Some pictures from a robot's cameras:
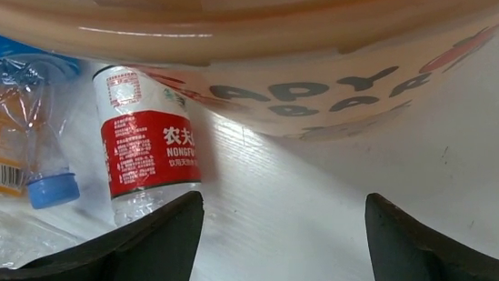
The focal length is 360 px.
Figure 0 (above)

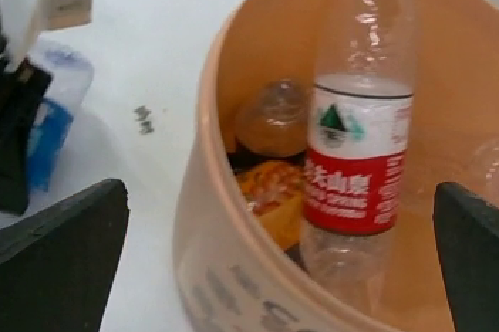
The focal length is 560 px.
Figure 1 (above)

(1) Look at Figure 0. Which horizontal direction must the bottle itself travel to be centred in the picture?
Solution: right
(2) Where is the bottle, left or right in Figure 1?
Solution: right
